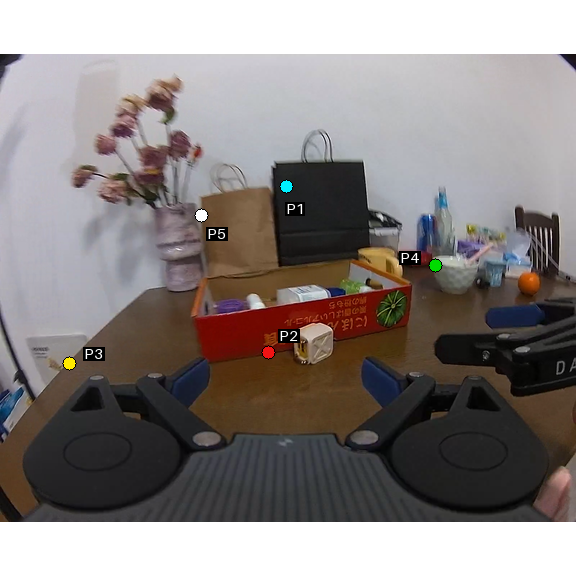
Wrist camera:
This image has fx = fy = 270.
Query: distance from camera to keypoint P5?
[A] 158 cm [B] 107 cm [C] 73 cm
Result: C
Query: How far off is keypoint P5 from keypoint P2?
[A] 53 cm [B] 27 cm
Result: A
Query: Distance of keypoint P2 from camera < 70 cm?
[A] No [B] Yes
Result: B
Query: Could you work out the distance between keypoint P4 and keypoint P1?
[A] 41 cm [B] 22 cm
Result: A
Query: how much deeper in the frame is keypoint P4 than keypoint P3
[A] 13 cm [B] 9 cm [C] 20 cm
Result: C
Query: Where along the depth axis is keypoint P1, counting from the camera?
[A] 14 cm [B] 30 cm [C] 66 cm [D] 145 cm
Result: C
